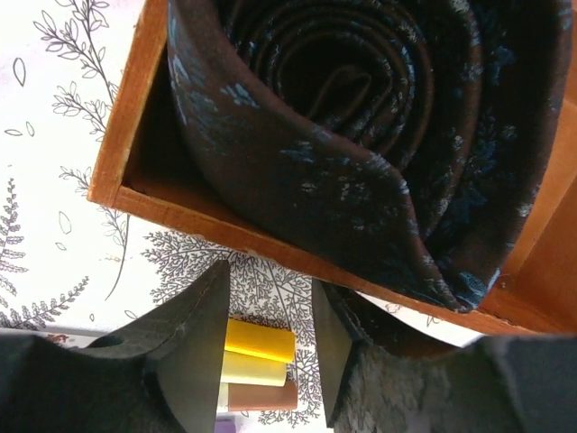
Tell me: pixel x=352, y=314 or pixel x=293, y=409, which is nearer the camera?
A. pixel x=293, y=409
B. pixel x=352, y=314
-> B
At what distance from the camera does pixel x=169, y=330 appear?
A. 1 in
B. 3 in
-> B
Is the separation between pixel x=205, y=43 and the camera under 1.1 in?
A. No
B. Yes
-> A
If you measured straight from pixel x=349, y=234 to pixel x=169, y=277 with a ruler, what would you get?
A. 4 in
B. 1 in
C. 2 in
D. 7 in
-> A
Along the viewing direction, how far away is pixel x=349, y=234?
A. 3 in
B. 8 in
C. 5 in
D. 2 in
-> A
